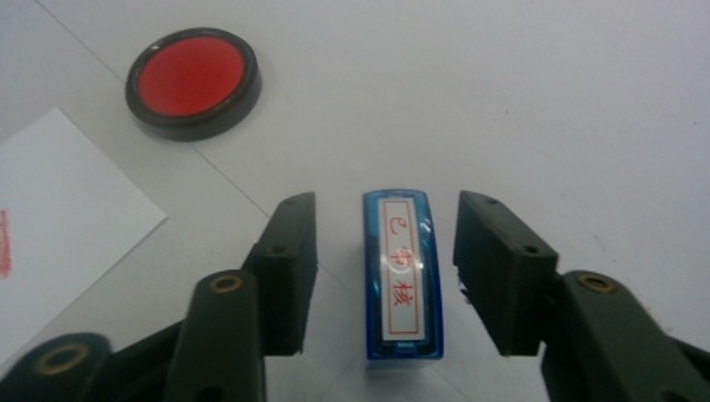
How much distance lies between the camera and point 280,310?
0.074m

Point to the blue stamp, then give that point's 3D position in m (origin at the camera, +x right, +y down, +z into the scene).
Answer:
(401, 280), at (0.012, 0.021, 0.094)

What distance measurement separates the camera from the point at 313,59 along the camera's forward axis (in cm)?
20.6

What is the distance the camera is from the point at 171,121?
0.577 ft

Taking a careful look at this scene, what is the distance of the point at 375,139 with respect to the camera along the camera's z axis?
7.10 inches

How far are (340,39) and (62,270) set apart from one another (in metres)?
0.182

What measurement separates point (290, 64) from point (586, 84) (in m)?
0.159

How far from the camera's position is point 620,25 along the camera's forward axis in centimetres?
20.5

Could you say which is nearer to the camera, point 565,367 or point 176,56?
point 565,367

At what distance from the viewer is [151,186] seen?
17.5 cm

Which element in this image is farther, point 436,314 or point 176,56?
point 176,56

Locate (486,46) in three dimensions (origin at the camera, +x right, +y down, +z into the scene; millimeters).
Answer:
(74, -87, 204)

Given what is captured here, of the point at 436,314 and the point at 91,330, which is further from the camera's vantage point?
the point at 91,330

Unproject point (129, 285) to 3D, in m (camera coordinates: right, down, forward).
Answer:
(-0.096, 0.036, 0.155)

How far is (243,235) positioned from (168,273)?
0.035 metres

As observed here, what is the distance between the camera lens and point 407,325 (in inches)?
3.56

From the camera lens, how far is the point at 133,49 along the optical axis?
0.713ft

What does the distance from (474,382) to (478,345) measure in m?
0.013
